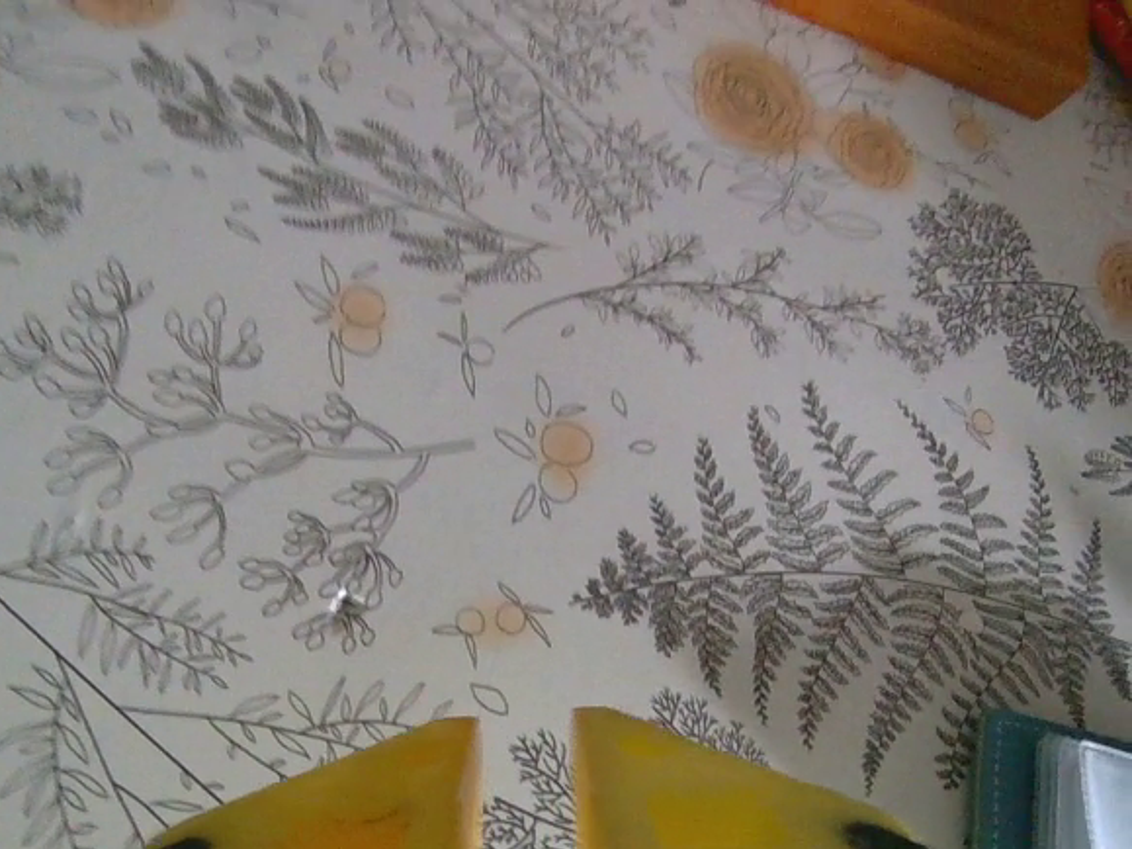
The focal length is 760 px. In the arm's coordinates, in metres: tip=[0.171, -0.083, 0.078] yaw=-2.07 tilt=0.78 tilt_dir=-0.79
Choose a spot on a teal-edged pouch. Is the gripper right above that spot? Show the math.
Teal-edged pouch: at (1054, 812)
Spot straight below the gripper: (435, 730)
Error right in the picture ≈ 0.141 m
Error up in the picture ≈ -0.022 m
Picture right, in the arm's axes = (cos(yaw), sin(yaw)) = (cos(-2.07), sin(-2.07)) = (-0.479, -0.878)
Picture up, in the arm's axes = (-sin(yaw), cos(yaw)) = (0.878, -0.479)
Move = error right · picture right + error up · picture up = 0.141 · (-0.479, -0.878) + (-0.022) · (0.878, -0.479) = (-0.087, -0.113) m
Target = tip + move = (0.171, -0.083) + (-0.087, -0.113) = (0.084, -0.196) m
Length of the move = √((-0.087)² + (-0.113)²) = 0.143 m
Lined up (within 0.02 m)? 0.143 ≥ 0.02, so no
